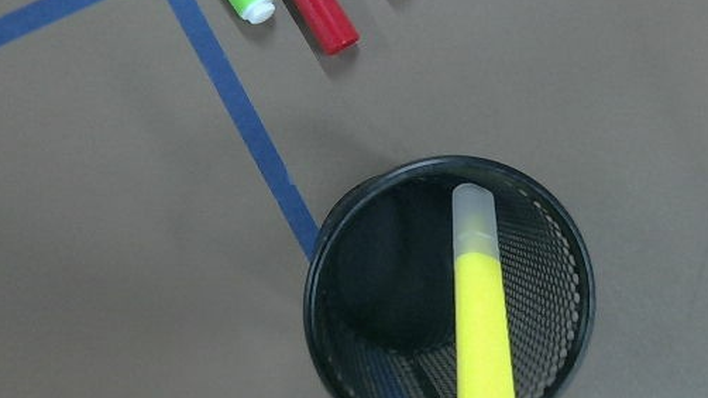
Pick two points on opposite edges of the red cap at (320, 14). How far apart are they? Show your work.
Physical span ≈ 1.5 cm
Opposite edges: (306, 23), (338, 4)
Span in the image = √((338 - 306)² + (23 - 4)²) = 37 px
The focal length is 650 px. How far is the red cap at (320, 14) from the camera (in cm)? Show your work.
Depth = focal length × physical span / span in the image = 650 × 1.5 / 37 = 26.4 cm
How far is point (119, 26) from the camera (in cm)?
26.5
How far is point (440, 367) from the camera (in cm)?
26.1
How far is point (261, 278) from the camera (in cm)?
27.8
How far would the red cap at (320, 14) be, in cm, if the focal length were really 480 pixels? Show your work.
Depth = focal length × physical span / span in the image = 480 × 1.5 / 37 = 19.5 cm
